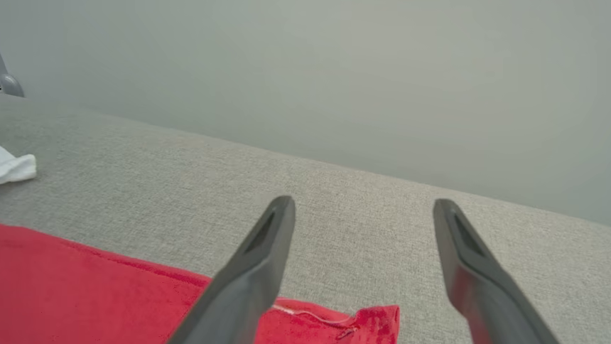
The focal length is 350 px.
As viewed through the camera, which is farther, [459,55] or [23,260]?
[459,55]

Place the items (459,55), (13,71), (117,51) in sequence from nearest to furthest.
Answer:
(459,55) < (117,51) < (13,71)

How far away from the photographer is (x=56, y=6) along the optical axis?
2.011 ft

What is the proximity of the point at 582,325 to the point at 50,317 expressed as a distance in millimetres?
322

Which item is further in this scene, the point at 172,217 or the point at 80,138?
the point at 80,138

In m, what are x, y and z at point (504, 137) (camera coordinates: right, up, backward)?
(0.295, 0.052, -0.488)

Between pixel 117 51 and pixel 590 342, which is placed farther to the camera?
pixel 117 51

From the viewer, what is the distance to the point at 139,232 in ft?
0.825

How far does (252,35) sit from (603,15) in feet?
1.512

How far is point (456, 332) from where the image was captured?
0.202m

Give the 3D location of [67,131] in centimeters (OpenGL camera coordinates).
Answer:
(-22.8, 3.9, -36.2)

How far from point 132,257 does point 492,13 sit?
18.12 inches

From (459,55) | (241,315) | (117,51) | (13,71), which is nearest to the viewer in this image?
(241,315)

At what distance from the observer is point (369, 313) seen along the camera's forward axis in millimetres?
207

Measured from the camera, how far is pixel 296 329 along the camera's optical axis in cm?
19.4

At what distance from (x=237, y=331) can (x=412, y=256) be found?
0.206m

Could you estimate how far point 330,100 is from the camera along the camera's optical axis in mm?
545

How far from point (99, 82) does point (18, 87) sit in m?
0.224

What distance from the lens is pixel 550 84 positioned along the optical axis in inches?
16.92

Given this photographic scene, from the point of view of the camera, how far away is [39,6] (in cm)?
62.6

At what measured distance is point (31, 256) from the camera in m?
0.224

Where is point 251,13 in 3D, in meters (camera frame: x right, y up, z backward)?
(-0.075, 0.226, -0.510)

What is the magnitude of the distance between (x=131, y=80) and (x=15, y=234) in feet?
1.549
